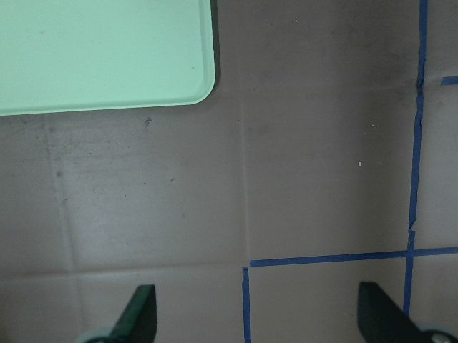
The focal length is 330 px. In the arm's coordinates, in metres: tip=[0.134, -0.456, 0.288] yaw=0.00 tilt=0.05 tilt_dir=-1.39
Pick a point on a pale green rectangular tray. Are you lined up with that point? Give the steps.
Pale green rectangular tray: at (75, 55)
Spot straight below the gripper: (238, 183)
Error right in the image ~ -0.200 m
Error up in the image ~ 0.167 m
Image right, in the arm's axes = (cos(yaw), sin(yaw)) = (cos(0.00), sin(0.00)) = (1.000, 0.000)
Image up, in the arm's axes = (-sin(yaw), cos(yaw)) = (0.000, 1.000)
Move = error right * image right + error up * image up = -0.200 * (1.000, 0.000) + 0.167 * (0.000, 1.000) = (-0.200, 0.167) m
Target = tip + move = (0.134, -0.456) + (-0.200, 0.167) = (-0.066, -0.289) m
Length of the move = sqrt((-0.200)**2 + 0.167**2) = 0.261 m
Lined up (within 0.02 m)? 0.261 >= 0.02, so no
